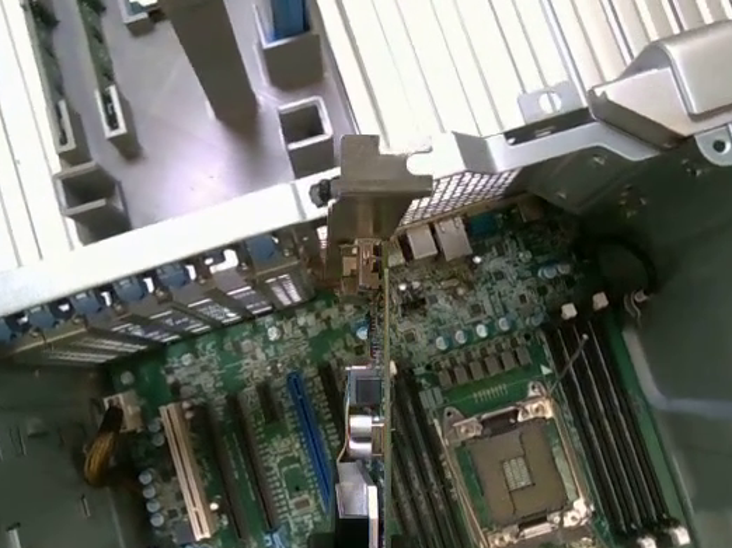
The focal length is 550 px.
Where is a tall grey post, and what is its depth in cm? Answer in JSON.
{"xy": [202, 24], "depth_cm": 28.5}
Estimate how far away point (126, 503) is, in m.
0.342
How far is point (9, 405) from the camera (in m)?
0.258
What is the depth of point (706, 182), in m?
0.229
